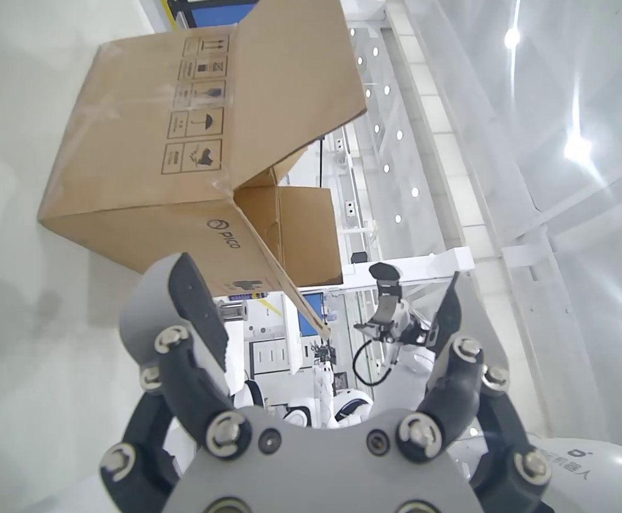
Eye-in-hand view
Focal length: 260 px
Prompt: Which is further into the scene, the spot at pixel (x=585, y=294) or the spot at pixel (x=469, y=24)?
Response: the spot at pixel (x=469, y=24)

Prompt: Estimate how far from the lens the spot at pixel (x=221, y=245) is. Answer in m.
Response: 0.27 m

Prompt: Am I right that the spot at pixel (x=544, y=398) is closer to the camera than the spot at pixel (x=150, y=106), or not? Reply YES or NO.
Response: NO

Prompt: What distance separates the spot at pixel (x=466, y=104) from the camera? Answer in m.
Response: 4.43 m

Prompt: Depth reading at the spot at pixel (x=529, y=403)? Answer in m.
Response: 3.49 m

